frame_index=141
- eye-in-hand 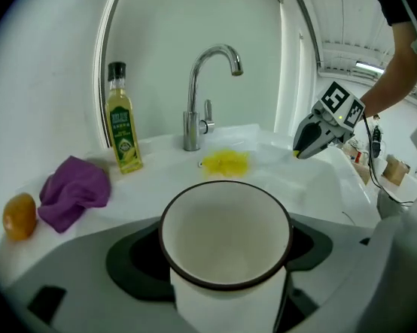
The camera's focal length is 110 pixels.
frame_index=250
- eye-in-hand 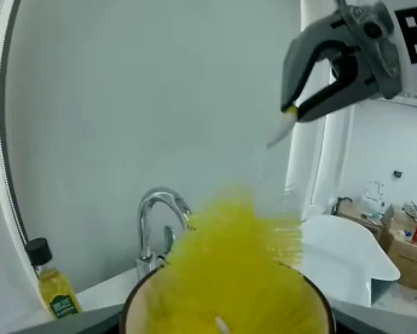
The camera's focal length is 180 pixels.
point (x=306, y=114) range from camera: 184 mm.
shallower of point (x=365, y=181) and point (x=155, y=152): Point (x=155, y=152).
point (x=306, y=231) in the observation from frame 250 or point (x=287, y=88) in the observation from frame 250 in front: Point (x=287, y=88) in the observation from frame 250.
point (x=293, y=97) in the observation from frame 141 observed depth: 955 mm.
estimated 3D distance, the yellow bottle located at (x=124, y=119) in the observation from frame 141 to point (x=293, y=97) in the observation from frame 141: 1539 mm.
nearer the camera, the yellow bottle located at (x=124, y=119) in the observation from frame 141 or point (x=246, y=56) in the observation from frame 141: The yellow bottle located at (x=124, y=119) in the observation from frame 141.
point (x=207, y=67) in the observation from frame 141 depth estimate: 448 mm.
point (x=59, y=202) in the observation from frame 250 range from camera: 370 mm.
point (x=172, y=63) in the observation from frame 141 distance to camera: 353 mm.
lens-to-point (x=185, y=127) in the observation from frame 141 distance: 294 mm.
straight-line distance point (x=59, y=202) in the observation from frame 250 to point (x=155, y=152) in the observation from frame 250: 292 mm.
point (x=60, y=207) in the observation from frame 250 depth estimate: 371 mm.
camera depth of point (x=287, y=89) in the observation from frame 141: 968 mm.
